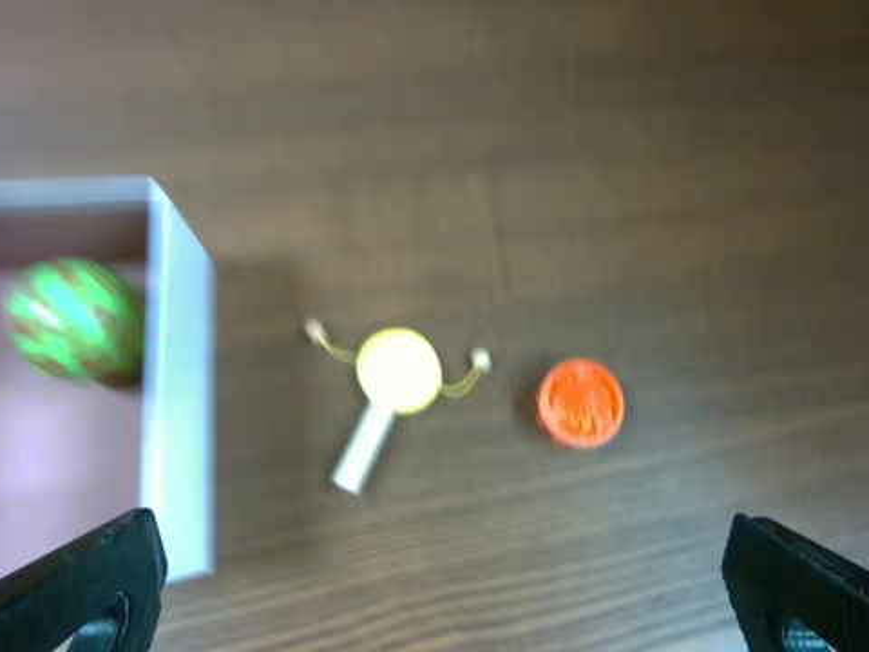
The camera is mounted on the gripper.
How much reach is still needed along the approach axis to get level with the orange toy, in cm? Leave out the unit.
23.2
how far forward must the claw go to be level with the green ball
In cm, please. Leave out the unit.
20.1
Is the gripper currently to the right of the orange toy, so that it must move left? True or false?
false
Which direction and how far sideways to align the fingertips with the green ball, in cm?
19.7 left
